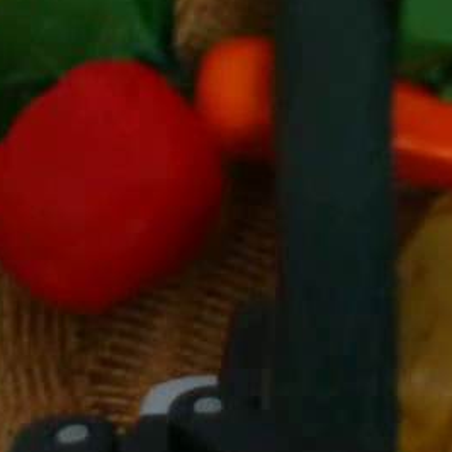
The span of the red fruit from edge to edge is 7.5 cm.
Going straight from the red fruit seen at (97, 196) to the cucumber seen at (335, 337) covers 8.3 cm.
